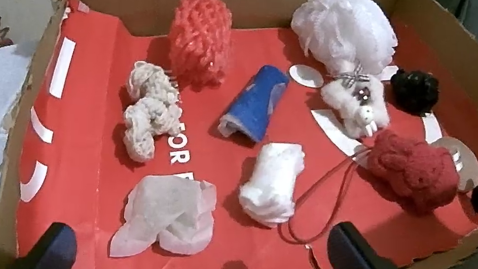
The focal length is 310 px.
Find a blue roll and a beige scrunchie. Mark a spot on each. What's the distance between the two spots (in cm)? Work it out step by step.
Blue roll: at (255, 104), depth ≈ 20.4 cm
Beige scrunchie: at (150, 114), depth ≈ 18.4 cm
Gap across the image ≈ 6.7 cm
Depth gap = 20.4 - 18.4 = 2.0 cm
Total distance = √(gap across the image² + depth gap²) = √(6.7² + 2.0²) = 7.0 cm
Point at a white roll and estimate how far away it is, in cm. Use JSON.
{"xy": [272, 181], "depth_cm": 16.5}
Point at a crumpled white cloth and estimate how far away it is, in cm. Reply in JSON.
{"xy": [167, 214], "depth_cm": 15.3}
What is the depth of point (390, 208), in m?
0.174
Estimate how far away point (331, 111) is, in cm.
22.7
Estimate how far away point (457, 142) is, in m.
0.200
